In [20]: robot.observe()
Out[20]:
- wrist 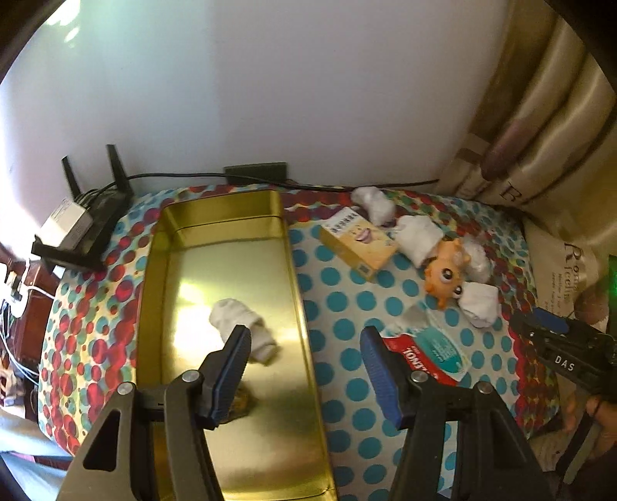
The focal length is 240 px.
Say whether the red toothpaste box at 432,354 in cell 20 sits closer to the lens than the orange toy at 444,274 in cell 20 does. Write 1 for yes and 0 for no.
1
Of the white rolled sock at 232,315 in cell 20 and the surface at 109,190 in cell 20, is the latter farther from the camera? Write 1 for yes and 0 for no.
1
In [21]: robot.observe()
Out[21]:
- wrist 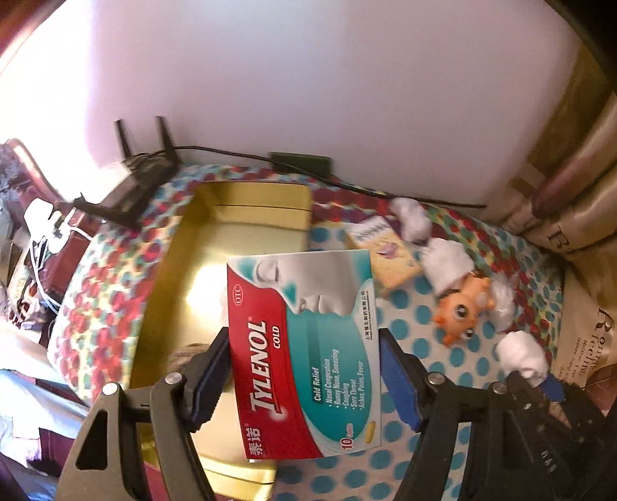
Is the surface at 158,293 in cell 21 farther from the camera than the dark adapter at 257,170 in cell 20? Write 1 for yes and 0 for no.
0
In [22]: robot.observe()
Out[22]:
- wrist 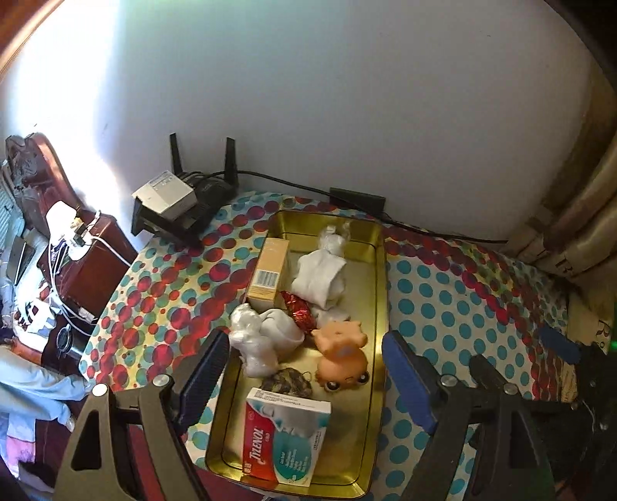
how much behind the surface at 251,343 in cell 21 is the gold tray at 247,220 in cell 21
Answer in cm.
20.9 cm
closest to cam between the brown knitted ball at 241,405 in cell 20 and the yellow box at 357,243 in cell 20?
the brown knitted ball
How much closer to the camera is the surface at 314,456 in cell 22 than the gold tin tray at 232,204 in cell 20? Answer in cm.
13.1 cm
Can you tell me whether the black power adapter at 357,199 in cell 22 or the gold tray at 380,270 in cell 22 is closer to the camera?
the gold tray
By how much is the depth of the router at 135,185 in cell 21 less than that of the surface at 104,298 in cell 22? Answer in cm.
42.9 cm
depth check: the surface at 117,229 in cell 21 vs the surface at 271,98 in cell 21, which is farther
the surface at 117,229 in cell 21
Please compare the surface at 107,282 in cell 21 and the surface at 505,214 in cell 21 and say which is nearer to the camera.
the surface at 107,282 in cell 21
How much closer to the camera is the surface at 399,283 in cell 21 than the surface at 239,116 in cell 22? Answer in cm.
9.0 cm
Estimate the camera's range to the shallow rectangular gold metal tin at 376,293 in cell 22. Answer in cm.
31.7 cm
